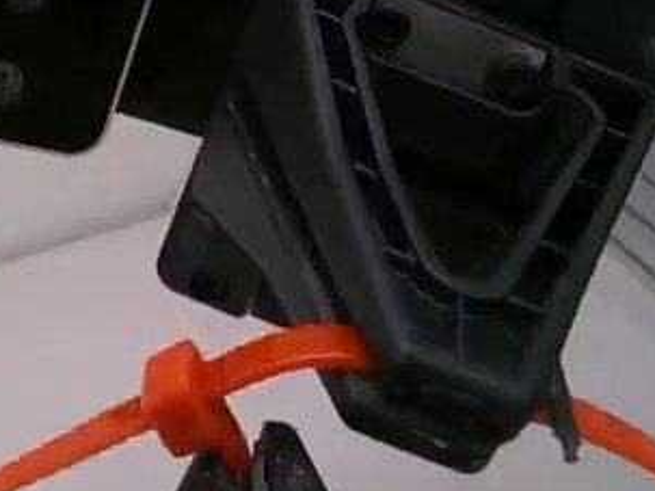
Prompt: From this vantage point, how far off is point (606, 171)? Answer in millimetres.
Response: 119 millimeters

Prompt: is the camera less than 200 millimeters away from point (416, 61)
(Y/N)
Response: Y

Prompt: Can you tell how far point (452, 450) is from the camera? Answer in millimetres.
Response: 82 millimeters

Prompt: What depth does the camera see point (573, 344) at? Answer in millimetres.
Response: 672 millimeters

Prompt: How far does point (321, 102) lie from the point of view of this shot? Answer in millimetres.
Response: 105 millimeters

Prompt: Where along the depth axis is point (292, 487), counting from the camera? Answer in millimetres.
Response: 78 millimeters

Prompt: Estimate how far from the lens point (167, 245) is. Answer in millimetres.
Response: 161 millimeters

